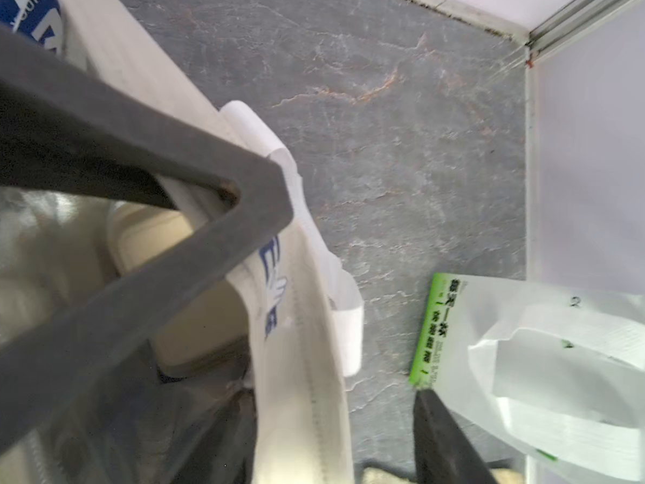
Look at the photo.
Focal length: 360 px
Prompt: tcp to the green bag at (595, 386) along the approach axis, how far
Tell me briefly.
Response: 0.109 metres forward.

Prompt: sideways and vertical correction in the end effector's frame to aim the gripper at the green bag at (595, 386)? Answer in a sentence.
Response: It's 0.177 metres right and 0.124 metres down.

